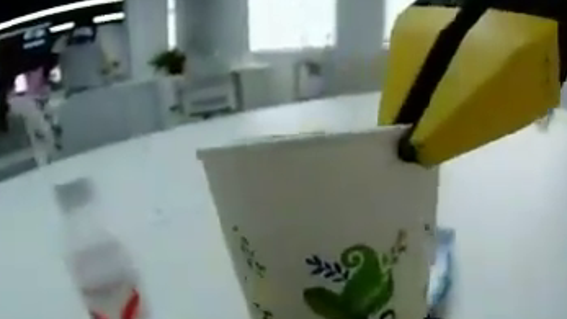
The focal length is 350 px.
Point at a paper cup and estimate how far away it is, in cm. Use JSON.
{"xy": [325, 218], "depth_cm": 7.5}
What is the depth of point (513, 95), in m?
0.070
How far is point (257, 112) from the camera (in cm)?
116.8
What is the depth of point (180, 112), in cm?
300.7
